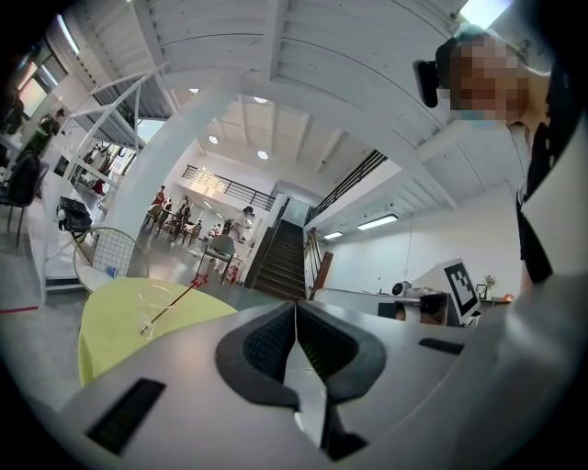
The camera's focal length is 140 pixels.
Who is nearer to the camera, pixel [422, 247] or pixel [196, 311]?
pixel [196, 311]
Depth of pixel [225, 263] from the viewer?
around 2.67m
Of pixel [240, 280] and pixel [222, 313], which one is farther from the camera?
pixel [240, 280]
